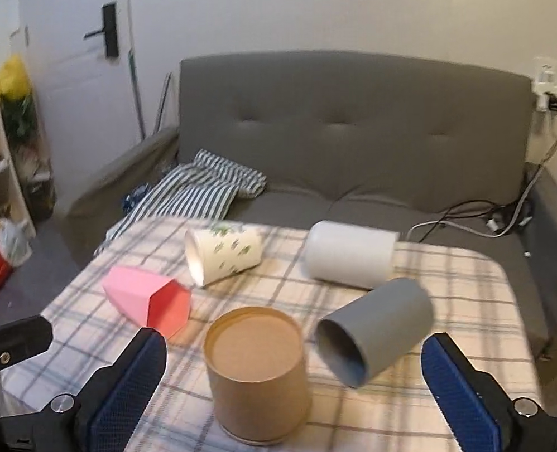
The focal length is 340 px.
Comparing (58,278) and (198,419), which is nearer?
(198,419)

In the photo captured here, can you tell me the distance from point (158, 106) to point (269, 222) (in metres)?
0.755

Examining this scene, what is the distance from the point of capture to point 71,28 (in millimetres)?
1247

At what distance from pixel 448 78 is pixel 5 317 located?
5.897ft

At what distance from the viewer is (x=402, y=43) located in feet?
2.962

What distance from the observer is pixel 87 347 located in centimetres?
32.8

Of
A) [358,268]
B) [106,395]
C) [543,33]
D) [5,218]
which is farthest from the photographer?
[5,218]

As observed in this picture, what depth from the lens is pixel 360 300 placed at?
0.296 m

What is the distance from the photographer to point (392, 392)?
0.274m

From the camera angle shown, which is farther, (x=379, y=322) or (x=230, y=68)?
(x=230, y=68)

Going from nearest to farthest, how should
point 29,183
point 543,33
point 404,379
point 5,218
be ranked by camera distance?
point 404,379, point 543,33, point 5,218, point 29,183

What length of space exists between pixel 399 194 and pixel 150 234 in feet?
2.410

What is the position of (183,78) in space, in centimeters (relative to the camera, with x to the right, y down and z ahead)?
(-33.7, -52.0, 110.7)

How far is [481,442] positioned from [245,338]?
198 millimetres

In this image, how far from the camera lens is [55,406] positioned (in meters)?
0.063

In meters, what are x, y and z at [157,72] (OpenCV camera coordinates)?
(-0.495, -0.623, 1.234)

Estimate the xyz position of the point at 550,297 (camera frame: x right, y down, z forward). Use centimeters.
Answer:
(60.9, 15.6, 58.2)

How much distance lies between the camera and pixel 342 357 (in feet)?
1.010

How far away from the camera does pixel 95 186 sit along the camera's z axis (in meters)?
0.911

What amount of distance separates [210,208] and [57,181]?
1.523m

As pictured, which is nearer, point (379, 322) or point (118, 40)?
point (379, 322)

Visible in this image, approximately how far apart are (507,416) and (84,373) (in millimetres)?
368

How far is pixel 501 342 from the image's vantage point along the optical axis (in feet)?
0.990
